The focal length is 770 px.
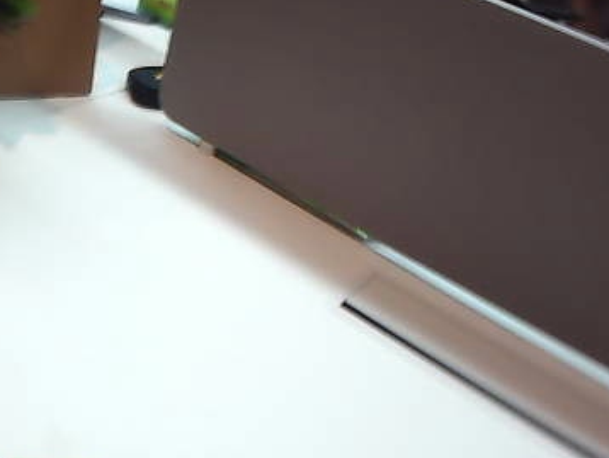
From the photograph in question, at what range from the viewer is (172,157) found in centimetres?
107.3

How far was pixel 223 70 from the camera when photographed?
1025mm

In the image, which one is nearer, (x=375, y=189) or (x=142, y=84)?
(x=375, y=189)

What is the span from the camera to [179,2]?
1.020 metres

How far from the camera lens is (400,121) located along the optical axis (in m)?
0.910

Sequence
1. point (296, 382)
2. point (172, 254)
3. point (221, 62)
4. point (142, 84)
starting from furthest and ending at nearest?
point (142, 84)
point (221, 62)
point (172, 254)
point (296, 382)

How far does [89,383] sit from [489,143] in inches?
19.30

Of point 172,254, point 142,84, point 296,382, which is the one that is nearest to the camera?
point 296,382

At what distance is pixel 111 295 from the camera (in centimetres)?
80.6

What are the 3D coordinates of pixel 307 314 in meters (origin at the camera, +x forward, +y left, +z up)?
(0.881, -0.003, -0.097)

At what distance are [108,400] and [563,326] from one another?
52.1 centimetres

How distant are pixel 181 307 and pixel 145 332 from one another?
0.197ft

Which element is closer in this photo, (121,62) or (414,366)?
(414,366)

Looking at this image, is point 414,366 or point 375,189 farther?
point 375,189

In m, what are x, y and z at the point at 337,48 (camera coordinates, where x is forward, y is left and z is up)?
(0.919, -0.039, 0.213)

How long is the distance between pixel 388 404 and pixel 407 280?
0.231m

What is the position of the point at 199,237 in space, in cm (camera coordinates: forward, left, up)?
(94.0, 12.8, -1.0)

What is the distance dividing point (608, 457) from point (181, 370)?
45.0 cm

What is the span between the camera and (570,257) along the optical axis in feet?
2.857

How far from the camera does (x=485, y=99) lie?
0.849 meters

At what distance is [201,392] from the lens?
2.410ft

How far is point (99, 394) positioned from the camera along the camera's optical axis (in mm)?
694

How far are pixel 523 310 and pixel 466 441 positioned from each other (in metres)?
0.202
